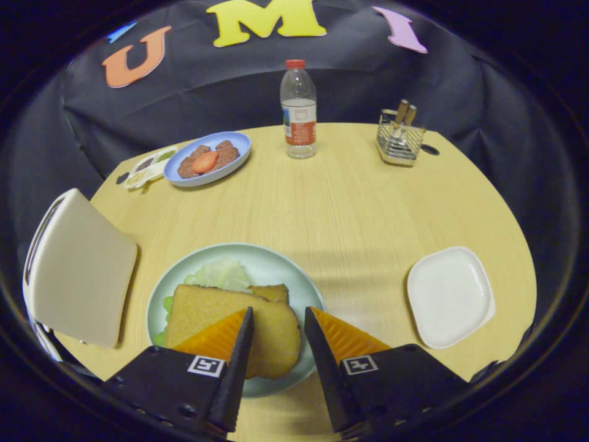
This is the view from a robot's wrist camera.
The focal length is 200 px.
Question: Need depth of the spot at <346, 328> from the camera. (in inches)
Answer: 4.1 in

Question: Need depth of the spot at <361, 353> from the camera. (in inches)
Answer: 2.9 in

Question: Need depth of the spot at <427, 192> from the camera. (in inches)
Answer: 12.2 in

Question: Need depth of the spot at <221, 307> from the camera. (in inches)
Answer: 5.5 in

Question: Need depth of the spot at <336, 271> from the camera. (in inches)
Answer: 8.7 in

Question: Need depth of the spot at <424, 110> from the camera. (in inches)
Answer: 20.5 in

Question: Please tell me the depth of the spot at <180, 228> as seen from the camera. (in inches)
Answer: 11.1 in

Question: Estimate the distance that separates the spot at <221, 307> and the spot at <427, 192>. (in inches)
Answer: 15.2 in

